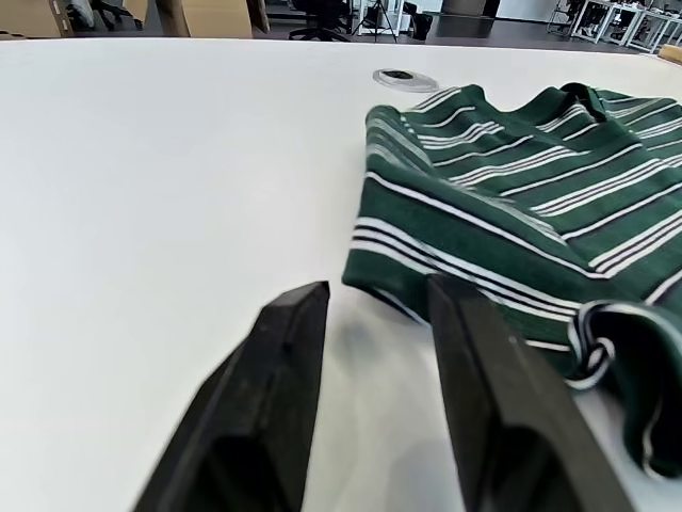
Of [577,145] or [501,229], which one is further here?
[577,145]

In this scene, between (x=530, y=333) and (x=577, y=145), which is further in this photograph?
(x=577, y=145)

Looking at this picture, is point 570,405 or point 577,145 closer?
point 570,405

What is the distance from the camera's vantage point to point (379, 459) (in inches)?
3.53

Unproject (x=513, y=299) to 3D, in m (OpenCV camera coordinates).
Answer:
(0.059, 0.010, 0.120)

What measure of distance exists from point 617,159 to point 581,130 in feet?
0.134

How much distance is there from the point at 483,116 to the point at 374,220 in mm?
190

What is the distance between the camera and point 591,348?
0.103m

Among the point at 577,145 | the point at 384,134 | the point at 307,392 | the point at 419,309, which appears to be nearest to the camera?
the point at 307,392

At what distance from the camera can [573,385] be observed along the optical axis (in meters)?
0.103

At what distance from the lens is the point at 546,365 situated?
6.0 centimetres

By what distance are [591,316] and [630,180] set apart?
0.150m

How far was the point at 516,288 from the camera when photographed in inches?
4.74

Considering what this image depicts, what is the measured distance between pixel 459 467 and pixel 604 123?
11.16 inches

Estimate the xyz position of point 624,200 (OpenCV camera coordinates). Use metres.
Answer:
(0.155, -0.042, 0.184)

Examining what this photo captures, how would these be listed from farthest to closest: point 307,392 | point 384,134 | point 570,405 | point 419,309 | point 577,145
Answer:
point 577,145 → point 384,134 → point 419,309 → point 307,392 → point 570,405

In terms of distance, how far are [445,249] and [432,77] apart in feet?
1.010

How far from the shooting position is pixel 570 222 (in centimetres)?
16.8

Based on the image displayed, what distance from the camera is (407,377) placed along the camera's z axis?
10.8 cm

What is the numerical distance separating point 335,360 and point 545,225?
0.131 meters

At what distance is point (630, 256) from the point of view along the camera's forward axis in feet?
0.492

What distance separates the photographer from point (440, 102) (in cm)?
25.4

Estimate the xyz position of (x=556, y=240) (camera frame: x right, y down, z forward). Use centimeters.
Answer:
(8.6, -1.4, 13.6)
